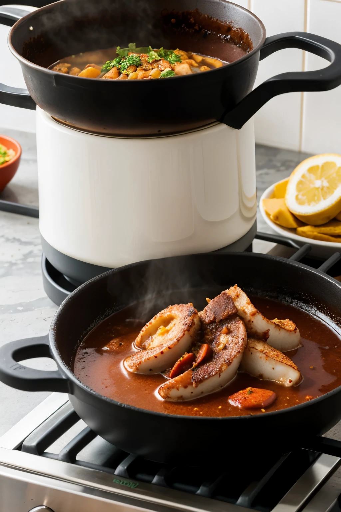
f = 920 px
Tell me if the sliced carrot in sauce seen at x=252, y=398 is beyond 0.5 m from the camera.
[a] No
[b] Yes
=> b
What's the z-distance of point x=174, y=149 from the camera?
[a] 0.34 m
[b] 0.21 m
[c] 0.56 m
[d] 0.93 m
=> d
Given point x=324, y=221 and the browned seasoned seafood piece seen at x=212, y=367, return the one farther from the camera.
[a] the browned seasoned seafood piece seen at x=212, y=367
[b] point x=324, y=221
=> b
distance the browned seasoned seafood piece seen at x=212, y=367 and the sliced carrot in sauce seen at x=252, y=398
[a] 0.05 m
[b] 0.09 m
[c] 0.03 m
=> a
